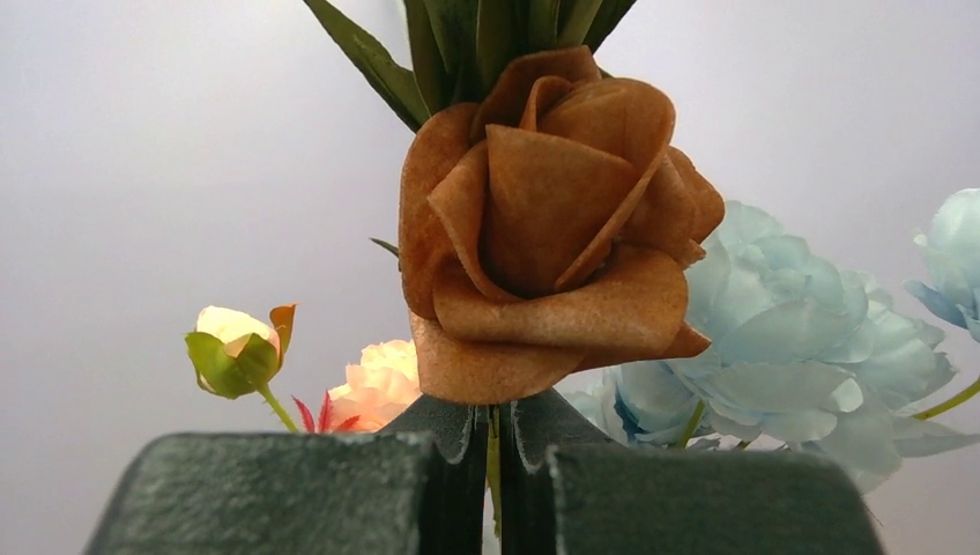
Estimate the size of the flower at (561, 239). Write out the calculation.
True size ≈ 5.1 cm
Opposite edges: (528, 55), (585, 368)
Apparent size = √((585 - 528)² + (368 - 55)²) = 318 px
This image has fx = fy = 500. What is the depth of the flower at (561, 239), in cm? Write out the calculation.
Distance from the camera = focal length · true size / apparent size = 500 · 5.1 / 318 = 8.0 cm
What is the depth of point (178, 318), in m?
0.334
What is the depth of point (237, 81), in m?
0.370
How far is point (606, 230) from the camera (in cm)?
7.4
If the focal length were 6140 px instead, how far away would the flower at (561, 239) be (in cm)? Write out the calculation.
Distance from the camera = focal length · true size / apparent size = 6140 · 5.1 / 318 = 98.5 cm
